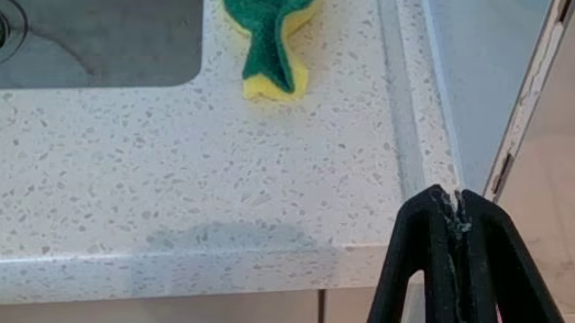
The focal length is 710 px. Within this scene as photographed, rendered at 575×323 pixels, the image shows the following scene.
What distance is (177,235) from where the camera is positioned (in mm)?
324

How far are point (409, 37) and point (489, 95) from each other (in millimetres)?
103

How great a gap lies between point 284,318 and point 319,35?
154 millimetres

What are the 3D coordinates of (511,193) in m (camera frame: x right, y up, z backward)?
(0.082, -0.012, -0.252)

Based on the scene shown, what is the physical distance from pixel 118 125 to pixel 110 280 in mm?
79

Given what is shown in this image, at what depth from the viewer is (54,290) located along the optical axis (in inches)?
12.98

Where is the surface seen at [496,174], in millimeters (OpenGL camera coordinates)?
(74, -5, -245)

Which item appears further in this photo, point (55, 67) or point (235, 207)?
point (55, 67)

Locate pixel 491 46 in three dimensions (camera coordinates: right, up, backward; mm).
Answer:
(70, 39, -241)

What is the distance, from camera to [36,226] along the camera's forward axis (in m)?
0.328

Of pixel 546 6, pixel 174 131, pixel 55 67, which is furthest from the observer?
pixel 55 67

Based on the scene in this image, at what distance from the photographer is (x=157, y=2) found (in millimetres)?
723

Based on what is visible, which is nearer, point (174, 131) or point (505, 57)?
point (505, 57)

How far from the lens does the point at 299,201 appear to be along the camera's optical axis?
33.3cm

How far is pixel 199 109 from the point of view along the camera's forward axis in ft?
1.207

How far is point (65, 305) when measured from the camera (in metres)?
0.363

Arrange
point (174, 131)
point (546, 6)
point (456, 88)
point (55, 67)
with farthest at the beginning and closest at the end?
point (55, 67)
point (174, 131)
point (456, 88)
point (546, 6)

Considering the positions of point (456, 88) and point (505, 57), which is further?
point (456, 88)

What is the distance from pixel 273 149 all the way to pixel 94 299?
10.7cm

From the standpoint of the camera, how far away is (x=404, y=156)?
33.9 cm

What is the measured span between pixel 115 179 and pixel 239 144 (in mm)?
59

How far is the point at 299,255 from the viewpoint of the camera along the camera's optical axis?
0.321 m

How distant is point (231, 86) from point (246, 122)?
2.5cm
